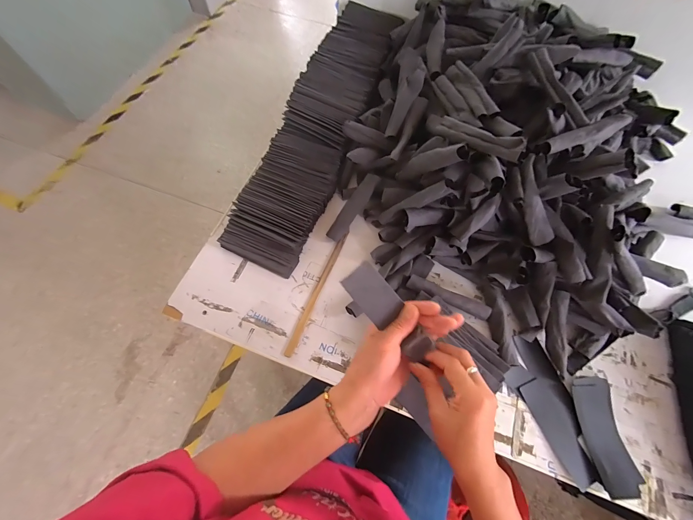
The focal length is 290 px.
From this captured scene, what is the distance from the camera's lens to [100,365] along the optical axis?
3.940ft

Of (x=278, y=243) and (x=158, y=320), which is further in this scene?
(x=158, y=320)

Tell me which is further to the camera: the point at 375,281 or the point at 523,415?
the point at 523,415

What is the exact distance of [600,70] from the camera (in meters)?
0.59

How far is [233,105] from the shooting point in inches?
73.06

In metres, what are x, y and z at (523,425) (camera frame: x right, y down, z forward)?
(0.282, 0.263, 0.464)

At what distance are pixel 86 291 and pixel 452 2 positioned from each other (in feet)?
5.89

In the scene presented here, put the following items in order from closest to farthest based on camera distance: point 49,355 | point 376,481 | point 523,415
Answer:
1. point 376,481
2. point 523,415
3. point 49,355

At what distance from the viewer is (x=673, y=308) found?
0.54m

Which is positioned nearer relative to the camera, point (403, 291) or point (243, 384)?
point (403, 291)

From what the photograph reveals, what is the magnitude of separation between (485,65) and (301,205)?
413 mm

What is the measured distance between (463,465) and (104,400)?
1.41 m

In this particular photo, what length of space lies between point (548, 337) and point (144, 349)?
1.41 m

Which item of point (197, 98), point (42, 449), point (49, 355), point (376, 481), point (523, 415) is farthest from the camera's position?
point (197, 98)

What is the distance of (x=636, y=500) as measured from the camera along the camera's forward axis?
0.42 metres

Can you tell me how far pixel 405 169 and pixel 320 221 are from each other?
0.20 meters

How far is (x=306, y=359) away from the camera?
0.49 m

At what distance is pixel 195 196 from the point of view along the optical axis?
1.86 meters

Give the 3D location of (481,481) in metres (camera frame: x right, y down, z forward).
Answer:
(0.132, 0.217, 0.284)

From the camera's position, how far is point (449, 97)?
0.53 metres

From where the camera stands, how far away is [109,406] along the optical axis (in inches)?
45.12

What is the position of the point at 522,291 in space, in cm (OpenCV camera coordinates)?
(31.3, 5.6, 51.6)

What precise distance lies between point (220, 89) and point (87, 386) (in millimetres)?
1757
